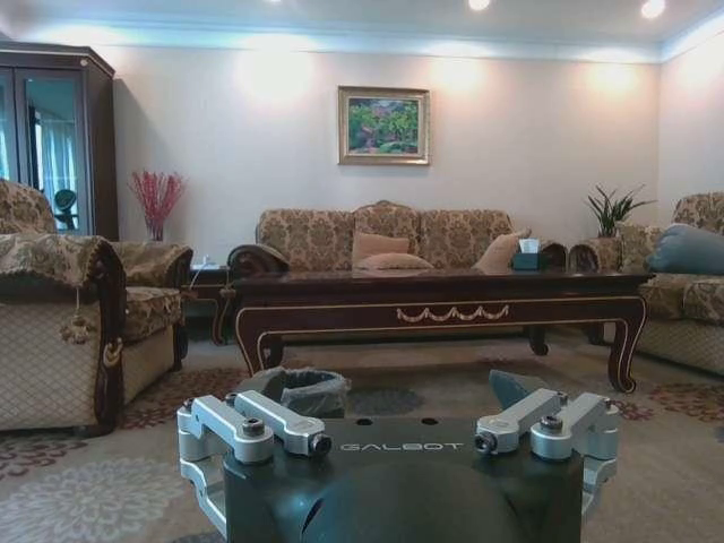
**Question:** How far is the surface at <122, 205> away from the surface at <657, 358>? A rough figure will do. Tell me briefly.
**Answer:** Estimated: 4.0 m.

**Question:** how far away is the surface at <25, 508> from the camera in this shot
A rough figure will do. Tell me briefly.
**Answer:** The depth is 1.1 m.

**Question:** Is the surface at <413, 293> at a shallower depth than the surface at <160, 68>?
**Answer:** yes

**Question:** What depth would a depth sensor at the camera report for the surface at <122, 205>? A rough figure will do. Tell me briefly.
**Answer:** The depth is 3.7 m.

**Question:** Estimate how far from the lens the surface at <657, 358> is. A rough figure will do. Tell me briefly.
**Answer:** The camera is 2.5 m from the surface at <657, 358>.

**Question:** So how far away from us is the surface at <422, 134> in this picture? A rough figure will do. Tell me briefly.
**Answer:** That's 3.9 m.

